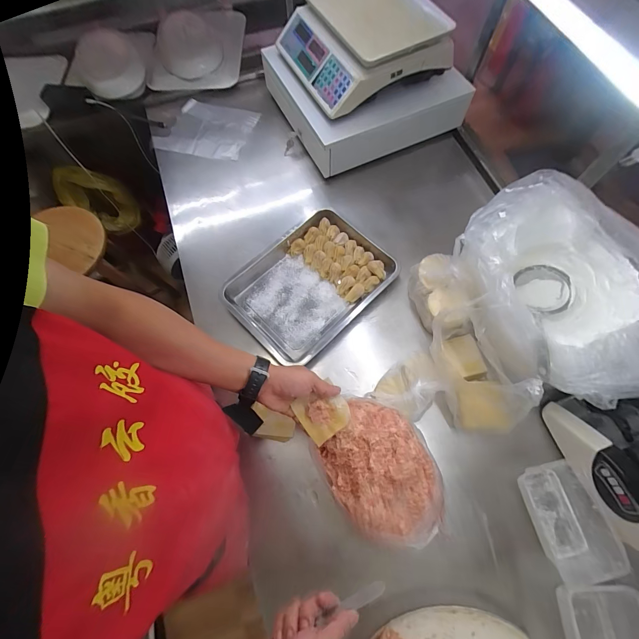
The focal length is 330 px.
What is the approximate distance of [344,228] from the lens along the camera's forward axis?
76.9cm

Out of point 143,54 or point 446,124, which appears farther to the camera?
point 143,54

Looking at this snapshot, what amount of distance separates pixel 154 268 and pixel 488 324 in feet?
4.281

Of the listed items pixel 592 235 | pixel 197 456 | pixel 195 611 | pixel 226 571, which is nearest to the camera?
pixel 197 456

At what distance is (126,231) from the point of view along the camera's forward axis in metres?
1.304

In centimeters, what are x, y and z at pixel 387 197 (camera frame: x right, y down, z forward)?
(18.1, -32.4, 87.0)

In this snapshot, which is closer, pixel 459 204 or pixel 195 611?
pixel 459 204

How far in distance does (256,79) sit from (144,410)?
105.3 centimetres

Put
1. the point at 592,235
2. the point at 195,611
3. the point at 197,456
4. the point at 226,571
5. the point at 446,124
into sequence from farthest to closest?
the point at 195,611 → the point at 446,124 → the point at 592,235 → the point at 226,571 → the point at 197,456

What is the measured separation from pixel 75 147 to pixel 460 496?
4.945ft

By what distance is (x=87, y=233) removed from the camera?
91.7 centimetres

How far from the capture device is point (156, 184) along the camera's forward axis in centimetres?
116.8

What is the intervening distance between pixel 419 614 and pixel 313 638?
23.9 centimetres

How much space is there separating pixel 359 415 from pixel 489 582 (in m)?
0.339

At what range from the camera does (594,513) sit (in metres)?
0.530

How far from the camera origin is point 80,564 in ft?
0.738

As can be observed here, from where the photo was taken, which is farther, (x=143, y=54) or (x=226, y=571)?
(x=143, y=54)

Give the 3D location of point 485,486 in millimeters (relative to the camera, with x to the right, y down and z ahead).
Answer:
(308, 309, 606)

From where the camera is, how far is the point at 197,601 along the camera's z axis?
116.8 cm

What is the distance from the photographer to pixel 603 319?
528 millimetres

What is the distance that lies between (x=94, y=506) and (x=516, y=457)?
0.667m

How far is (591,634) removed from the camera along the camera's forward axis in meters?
0.512

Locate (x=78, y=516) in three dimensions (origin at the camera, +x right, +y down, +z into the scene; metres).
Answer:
(-0.174, 0.142, 0.236)
